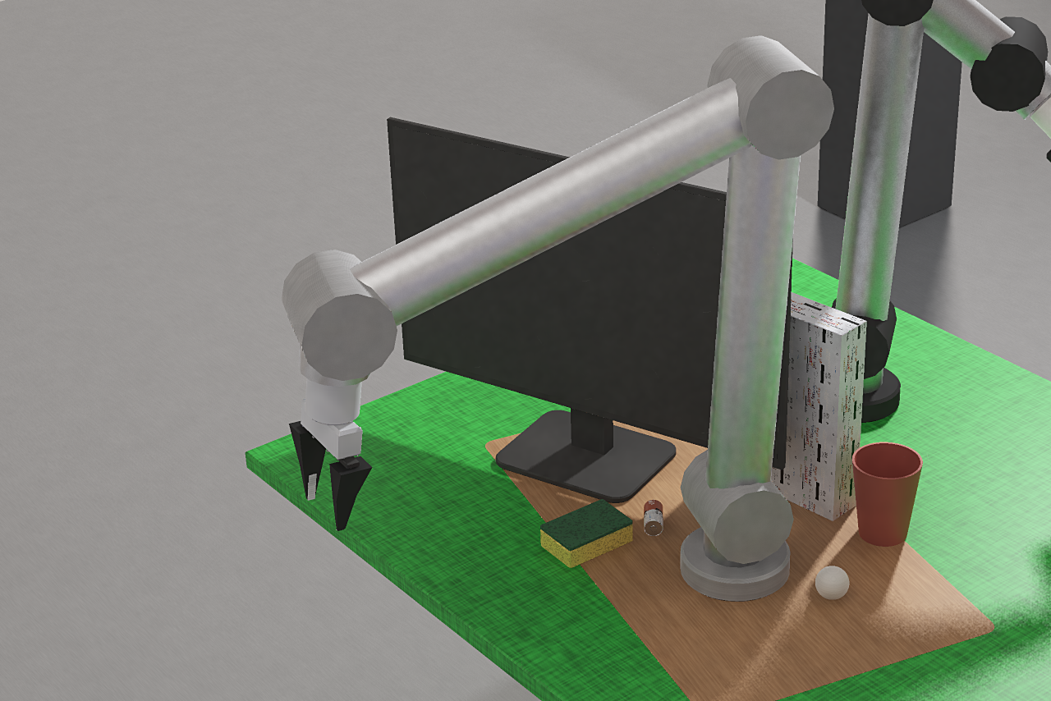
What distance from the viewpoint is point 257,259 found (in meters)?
4.973

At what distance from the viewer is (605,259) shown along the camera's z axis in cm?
272.8

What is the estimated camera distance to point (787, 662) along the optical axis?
8.160ft

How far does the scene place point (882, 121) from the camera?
276.0 cm

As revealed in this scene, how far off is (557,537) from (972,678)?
564mm

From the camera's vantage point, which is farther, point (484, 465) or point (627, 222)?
point (484, 465)

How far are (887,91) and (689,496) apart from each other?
0.613m

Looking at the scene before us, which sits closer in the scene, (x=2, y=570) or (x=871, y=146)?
(x=871, y=146)

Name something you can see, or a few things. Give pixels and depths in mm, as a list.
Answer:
- battery (653, 518): 2723 mm
- ball (832, 583): 2569 mm

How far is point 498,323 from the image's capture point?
2.883 metres

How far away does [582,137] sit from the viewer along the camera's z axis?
5.562m

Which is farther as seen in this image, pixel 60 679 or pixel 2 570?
pixel 2 570

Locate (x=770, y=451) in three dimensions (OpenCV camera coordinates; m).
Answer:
(0.305, 0.126, 2.543)

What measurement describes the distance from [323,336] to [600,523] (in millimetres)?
613

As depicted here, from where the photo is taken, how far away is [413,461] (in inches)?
114.84

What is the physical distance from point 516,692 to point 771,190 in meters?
1.397

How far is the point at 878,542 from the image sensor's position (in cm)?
269.1

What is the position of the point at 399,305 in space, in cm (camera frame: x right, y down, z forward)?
(-14.0, -5.0, 227.3)
